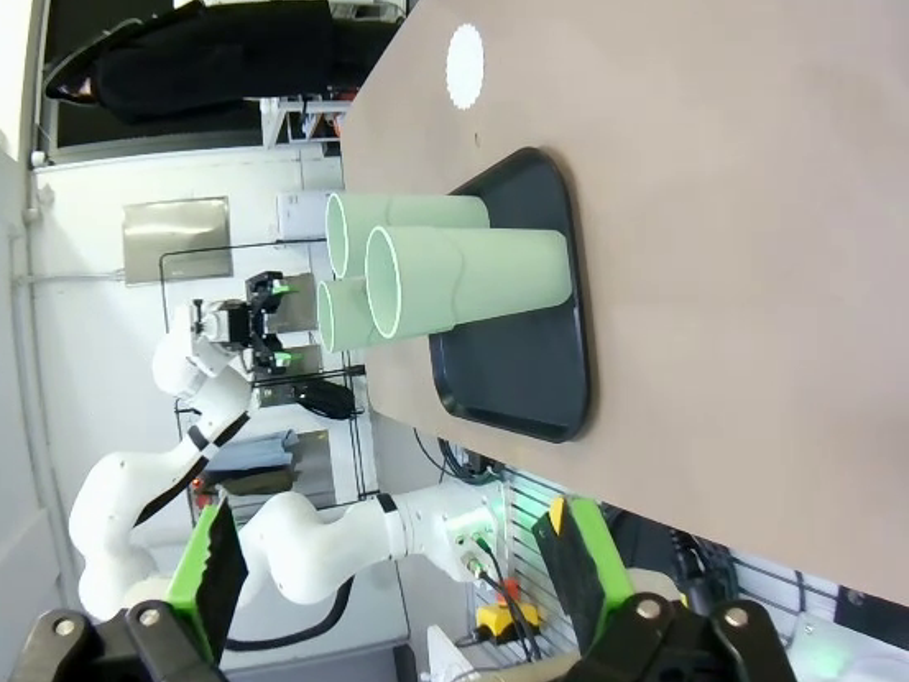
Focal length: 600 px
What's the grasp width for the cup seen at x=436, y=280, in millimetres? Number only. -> 71
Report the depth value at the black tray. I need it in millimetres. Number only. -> 611
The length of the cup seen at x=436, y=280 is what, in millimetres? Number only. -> 170
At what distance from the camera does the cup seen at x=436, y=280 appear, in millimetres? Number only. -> 428
